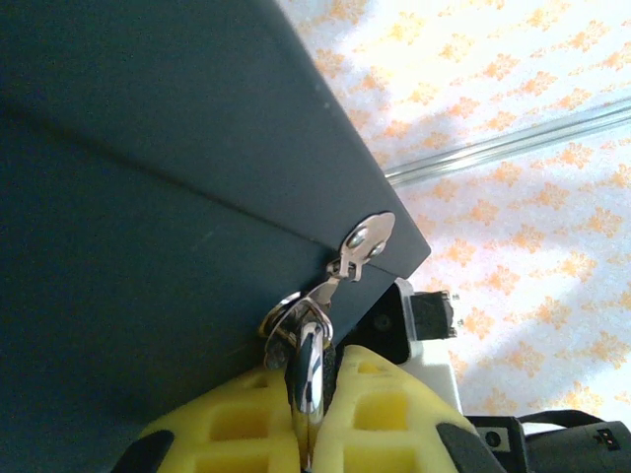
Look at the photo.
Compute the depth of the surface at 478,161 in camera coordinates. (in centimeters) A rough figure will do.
It's roughly 81 centimeters from the lens.
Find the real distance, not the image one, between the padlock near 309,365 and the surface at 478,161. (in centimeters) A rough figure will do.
84 centimeters
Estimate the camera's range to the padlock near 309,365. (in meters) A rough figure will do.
Its depth is about 0.07 meters.
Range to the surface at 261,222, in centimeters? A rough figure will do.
6 centimeters, roughly.
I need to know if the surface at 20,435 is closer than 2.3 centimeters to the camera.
No
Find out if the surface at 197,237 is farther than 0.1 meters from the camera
No
